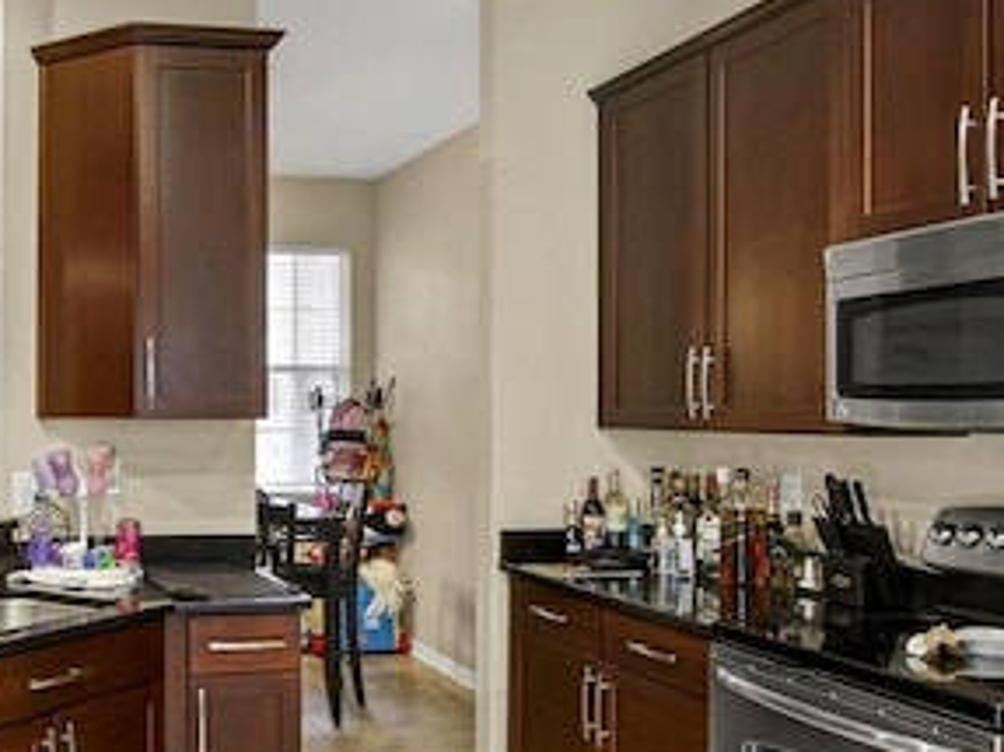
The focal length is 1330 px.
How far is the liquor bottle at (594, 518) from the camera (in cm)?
432.4
